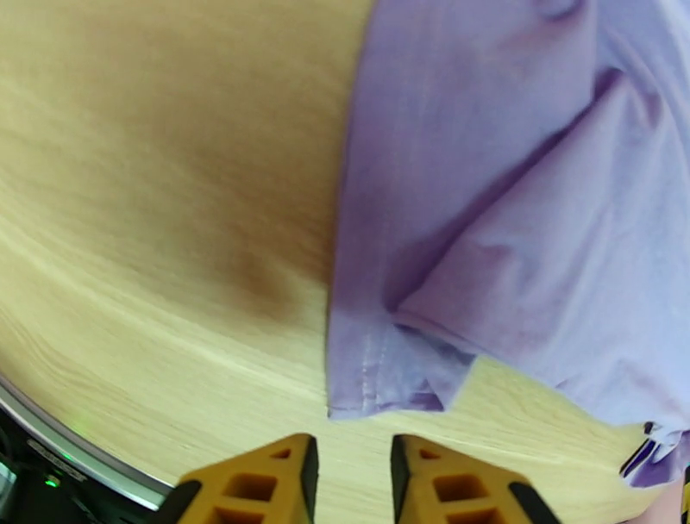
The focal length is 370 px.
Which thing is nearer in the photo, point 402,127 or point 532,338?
point 402,127

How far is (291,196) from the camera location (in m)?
0.107

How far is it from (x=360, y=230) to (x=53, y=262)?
118mm

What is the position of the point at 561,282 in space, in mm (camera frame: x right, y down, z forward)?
(87, 5, 131)

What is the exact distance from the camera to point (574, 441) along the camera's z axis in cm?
17.8

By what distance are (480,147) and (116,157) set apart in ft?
0.395

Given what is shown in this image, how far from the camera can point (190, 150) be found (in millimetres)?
98

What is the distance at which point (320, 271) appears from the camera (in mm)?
117

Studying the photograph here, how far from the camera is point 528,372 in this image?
5.35 inches

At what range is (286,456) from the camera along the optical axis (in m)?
0.077

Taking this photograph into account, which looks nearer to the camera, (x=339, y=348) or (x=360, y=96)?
(x=360, y=96)

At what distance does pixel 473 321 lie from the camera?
120mm

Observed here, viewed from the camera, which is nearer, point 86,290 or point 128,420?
point 86,290

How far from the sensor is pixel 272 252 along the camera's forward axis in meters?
0.112

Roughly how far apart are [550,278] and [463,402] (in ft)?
0.213

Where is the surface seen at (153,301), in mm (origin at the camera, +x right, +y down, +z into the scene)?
(-68, 11, 112)

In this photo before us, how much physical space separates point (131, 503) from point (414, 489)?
19.4 centimetres

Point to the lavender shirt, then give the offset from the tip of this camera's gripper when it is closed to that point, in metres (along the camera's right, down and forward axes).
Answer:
[517,215], offset (0.056, -0.067, 0.027)
